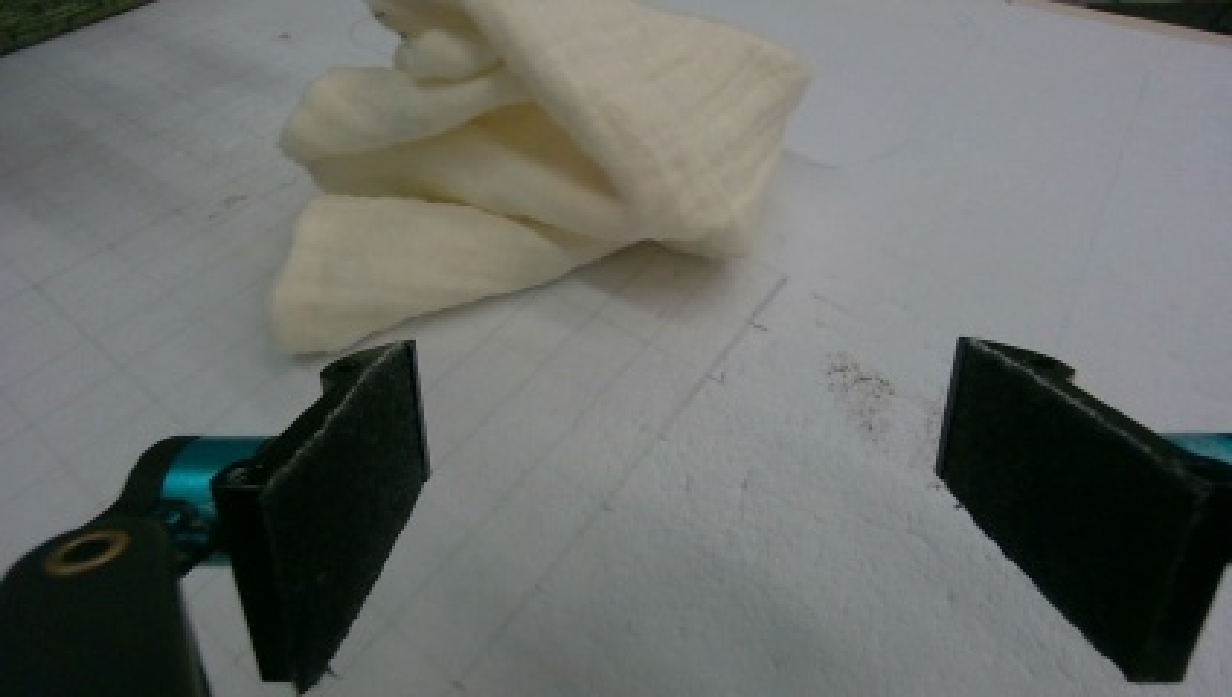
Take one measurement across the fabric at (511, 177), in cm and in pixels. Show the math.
Actual size: about 14.1 cm
Endpoints: (312, 177), (768, 177)
Size in pixels = 768 - 312 = 456 px
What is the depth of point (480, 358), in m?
0.18
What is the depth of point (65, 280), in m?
0.20
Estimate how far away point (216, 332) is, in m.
0.19
